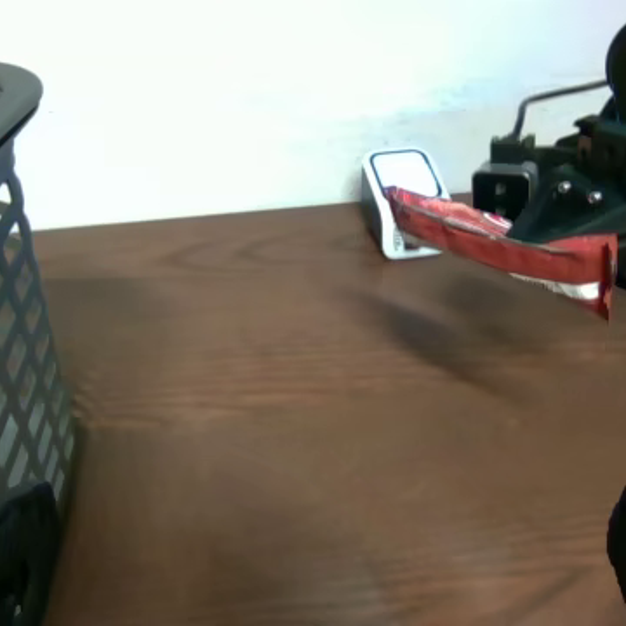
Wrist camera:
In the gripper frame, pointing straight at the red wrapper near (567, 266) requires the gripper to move down.
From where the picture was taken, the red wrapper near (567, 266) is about 0.298 m away.
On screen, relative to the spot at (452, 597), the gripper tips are higher.
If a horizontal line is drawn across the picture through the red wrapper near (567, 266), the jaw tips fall below it.
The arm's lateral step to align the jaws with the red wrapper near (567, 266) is 0.125 m to the right.
